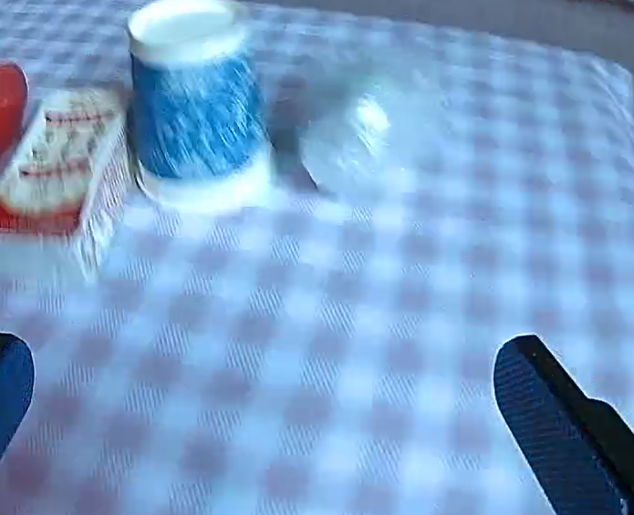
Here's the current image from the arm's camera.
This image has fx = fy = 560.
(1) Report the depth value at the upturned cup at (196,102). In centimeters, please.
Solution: 22.0 centimeters
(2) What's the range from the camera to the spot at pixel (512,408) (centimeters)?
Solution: 10.7 centimeters
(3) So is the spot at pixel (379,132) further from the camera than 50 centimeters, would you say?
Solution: no
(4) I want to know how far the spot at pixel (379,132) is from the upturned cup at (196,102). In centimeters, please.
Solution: 8.2 centimeters
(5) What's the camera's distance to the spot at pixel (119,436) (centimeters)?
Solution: 18.5 centimeters
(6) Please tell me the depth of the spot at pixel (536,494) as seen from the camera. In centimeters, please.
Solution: 17.3 centimeters
